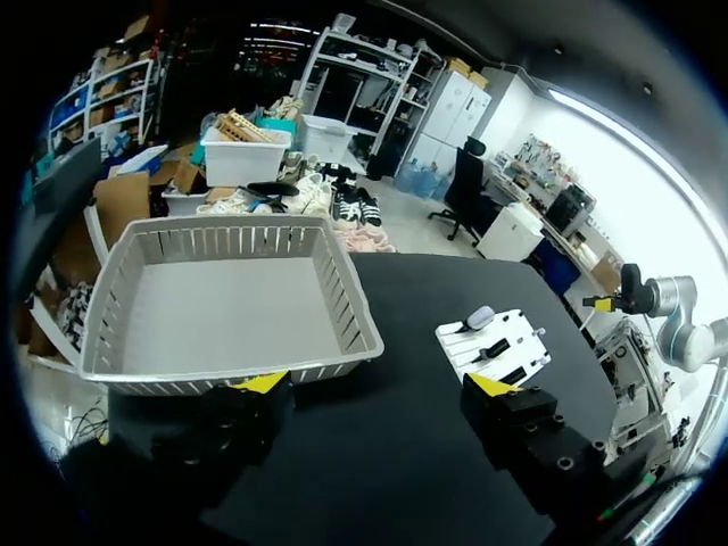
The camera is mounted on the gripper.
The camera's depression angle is 40°.
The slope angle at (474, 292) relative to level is 0°.
